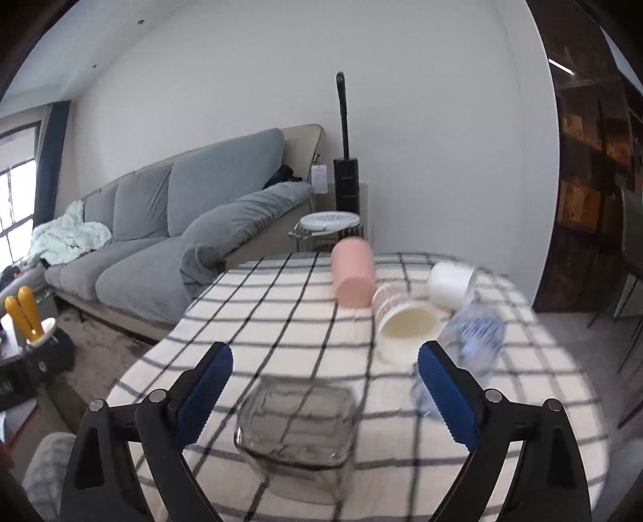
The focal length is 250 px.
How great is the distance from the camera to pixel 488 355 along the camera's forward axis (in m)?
0.17

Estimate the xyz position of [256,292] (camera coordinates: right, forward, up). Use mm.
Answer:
(-115, 412, -27)

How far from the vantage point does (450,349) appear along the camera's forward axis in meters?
0.18

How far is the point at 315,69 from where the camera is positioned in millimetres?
987

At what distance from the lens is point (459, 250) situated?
1276mm

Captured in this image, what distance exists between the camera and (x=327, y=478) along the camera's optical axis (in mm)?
94

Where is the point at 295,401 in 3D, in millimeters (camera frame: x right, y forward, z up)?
(-16, 126, -70)

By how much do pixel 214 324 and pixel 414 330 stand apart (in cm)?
26.9

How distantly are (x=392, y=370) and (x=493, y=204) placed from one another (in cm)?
132.2

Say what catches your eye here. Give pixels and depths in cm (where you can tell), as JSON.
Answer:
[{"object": "checked-cloth counter", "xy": [281, 321], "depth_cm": 33.7}, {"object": "patterned paper cup", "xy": [404, 321], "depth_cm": 23.8}, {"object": "pink cylinder cup", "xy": [354, 277], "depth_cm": 32.8}, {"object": "white cup", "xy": [450, 285], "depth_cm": 30.2}, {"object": "clear plastic bottle", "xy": [472, 341]}]

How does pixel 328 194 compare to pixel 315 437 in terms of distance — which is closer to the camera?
pixel 315 437

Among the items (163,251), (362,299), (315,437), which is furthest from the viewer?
(163,251)

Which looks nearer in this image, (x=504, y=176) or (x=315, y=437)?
(x=315, y=437)

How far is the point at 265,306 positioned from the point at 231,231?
22.2cm

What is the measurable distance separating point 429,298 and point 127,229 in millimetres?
1830

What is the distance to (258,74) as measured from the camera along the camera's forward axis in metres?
1.04

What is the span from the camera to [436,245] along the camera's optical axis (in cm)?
129.9

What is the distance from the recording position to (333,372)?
0.821 feet
